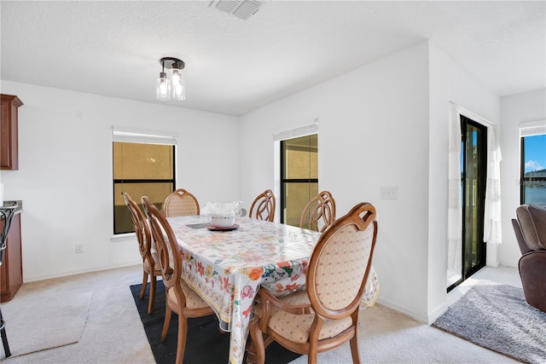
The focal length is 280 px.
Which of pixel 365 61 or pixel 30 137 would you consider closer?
pixel 365 61

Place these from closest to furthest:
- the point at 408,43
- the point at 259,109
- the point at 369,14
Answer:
the point at 369,14, the point at 408,43, the point at 259,109

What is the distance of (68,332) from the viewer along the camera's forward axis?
2125mm

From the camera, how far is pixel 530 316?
2.36 m

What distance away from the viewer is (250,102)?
4078 mm

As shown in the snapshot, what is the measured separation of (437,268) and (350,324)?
1388 millimetres

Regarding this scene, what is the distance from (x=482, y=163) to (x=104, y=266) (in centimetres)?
517

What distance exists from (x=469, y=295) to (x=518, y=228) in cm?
81

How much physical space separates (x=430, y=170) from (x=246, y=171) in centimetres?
301

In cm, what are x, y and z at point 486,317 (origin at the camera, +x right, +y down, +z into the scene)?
(181, 115, 234)

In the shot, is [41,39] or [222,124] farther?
[222,124]

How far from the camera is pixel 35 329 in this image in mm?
2164

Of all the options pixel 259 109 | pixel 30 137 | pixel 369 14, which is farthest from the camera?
pixel 259 109

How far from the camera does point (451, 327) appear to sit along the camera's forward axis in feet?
7.13

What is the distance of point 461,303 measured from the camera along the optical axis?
103 inches

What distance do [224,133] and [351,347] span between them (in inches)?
153

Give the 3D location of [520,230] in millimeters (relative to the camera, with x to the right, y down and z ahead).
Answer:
(2312, 454, 2586)

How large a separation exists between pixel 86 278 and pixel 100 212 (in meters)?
0.82

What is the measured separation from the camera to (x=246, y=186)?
4727 millimetres

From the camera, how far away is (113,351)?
1880 millimetres

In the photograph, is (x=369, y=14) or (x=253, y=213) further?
(x=253, y=213)

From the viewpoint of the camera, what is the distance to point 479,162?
3.60m

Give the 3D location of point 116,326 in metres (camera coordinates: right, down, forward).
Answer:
(-1.25, 1.15, 2.21)
